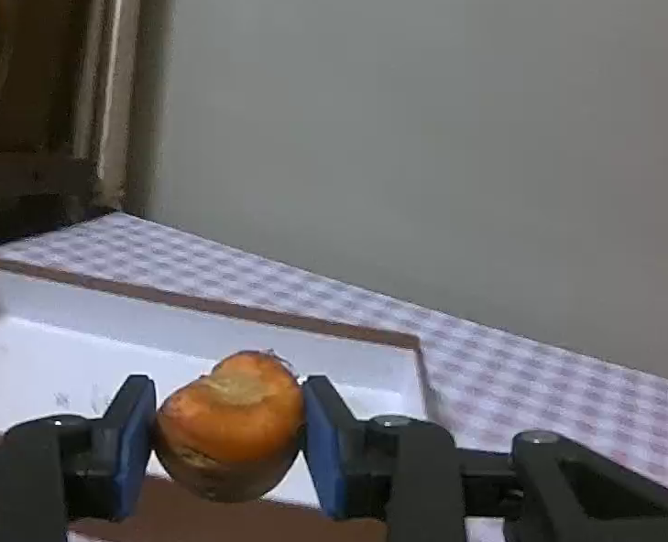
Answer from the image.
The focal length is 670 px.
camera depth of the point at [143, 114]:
83.8 centimetres
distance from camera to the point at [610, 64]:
58.2 centimetres
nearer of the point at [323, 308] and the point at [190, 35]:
the point at [323, 308]
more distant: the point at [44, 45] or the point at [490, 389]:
the point at [44, 45]
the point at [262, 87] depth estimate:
75.4 centimetres
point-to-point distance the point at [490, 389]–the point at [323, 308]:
17.9 centimetres
